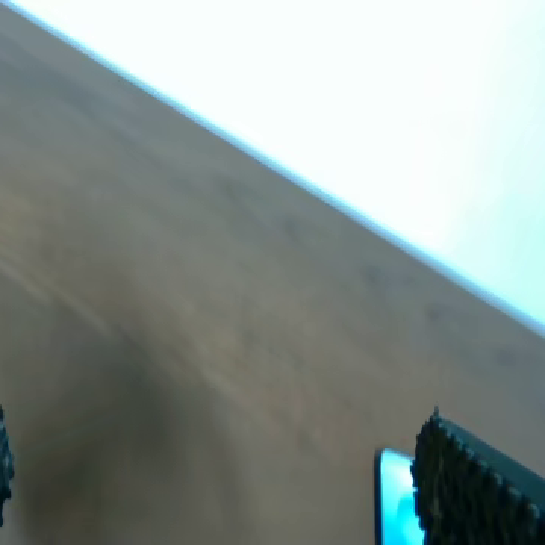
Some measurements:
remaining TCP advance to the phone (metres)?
0.202 meters

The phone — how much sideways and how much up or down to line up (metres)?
0.148 meters to the right / 0.271 meters down

